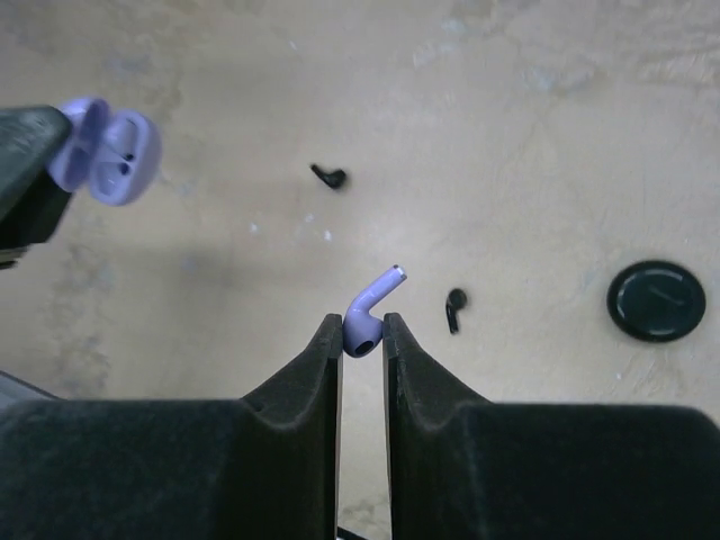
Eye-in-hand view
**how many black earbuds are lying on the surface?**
There are two black earbuds on the surface.

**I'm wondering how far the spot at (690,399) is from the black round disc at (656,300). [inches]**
2.7 inches.

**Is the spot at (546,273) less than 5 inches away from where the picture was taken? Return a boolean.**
False

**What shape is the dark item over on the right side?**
It's round, like a slightly oval disc.

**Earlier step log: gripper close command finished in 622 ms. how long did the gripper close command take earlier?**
It took 622 ms.

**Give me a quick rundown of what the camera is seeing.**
Dark gripper jaws are holding a lavender earbud over a worn, pale surface. Two black earbuds and a dark round item lie on the surface, and another dark gripper at the left edge holds an open lavender case.

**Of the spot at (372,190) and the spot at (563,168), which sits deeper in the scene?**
The spot at (372,190).

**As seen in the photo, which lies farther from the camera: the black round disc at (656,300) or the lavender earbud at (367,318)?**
The black round disc.

